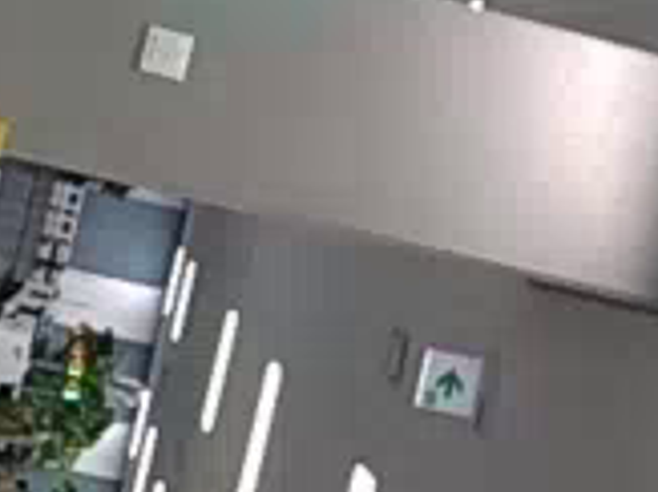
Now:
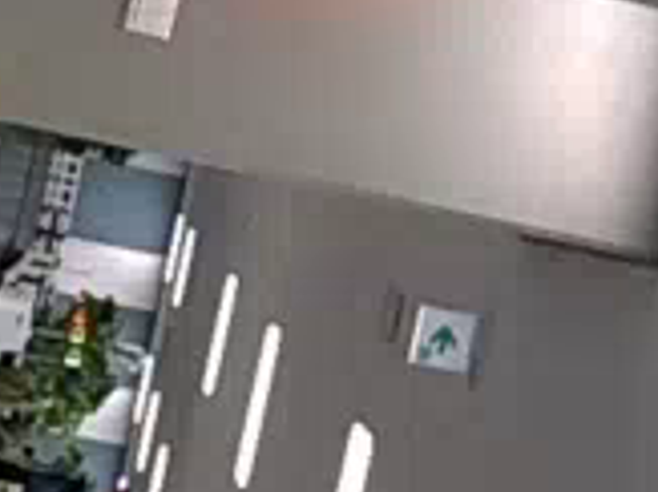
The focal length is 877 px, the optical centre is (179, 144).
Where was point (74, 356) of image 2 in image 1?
[72, 389]
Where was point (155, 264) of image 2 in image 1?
[154, 296]
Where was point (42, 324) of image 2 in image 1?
[40, 356]
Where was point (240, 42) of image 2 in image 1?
[253, 85]
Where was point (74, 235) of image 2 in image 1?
[73, 267]
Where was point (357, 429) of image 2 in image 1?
[359, 471]
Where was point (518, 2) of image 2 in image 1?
[527, 49]
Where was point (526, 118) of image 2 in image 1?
[537, 166]
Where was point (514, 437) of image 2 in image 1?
[521, 485]
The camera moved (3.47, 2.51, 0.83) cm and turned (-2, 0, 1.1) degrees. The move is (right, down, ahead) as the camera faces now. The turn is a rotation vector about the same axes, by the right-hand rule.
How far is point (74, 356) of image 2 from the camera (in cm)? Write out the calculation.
In image 1: (72, 389)
Lens distortion: small
Without the rotation = (72, 389) rotated by (2, 0, -1.1) degrees = (77, 358)
Disparity in x = 77 − 74 = 3 px, too small to triangulate
Depth ≈ 772.3 cm
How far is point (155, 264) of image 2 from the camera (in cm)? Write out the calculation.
In image 1: (154, 296)
Lens distortion: small
Without the rotation = (154, 296) rotated by (2, 0, -1.1) degrees = (157, 265)
Disparity in x = 157 − 155 = 2 px, too small to triangulate
Depth ≈ 829.7 cm
